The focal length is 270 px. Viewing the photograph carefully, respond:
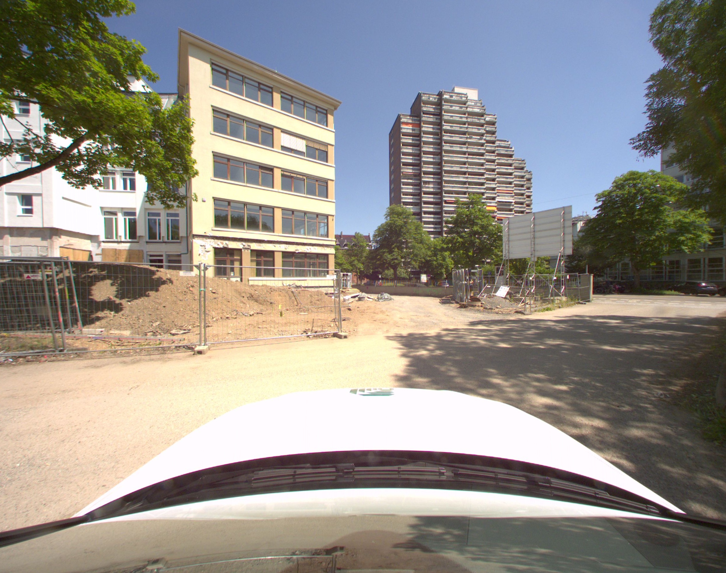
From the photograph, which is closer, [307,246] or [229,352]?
[229,352]

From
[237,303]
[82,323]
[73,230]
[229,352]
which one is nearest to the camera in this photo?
[229,352]

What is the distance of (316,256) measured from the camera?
28827 millimetres

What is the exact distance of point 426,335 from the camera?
26.8 ft

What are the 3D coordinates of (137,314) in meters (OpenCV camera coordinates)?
(-7.91, 1.00, 9.34)

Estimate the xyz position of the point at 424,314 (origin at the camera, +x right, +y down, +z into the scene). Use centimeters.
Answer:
(299, 153, 1433)

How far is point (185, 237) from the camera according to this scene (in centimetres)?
2707

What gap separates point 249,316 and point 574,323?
13193mm

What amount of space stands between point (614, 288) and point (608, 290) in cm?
62

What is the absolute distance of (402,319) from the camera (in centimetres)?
1255

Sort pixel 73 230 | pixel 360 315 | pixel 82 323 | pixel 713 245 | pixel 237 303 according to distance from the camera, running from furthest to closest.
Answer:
1. pixel 713 245
2. pixel 73 230
3. pixel 237 303
4. pixel 360 315
5. pixel 82 323

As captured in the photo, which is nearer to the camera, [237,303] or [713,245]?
[237,303]

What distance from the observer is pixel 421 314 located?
47.1ft

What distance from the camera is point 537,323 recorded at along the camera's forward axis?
10.3 m

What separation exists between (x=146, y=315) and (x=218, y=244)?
15394 millimetres

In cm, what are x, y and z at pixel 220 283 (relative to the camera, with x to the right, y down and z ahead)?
(-772, -6, 1420)

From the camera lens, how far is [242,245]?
24349mm

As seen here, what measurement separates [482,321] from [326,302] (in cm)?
933

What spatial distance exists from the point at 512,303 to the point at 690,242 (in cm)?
2714

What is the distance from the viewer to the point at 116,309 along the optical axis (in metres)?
9.14

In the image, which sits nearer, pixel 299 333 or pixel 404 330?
pixel 299 333

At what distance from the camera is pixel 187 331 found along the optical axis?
919 centimetres

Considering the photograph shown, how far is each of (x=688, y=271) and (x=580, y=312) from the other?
1468 inches
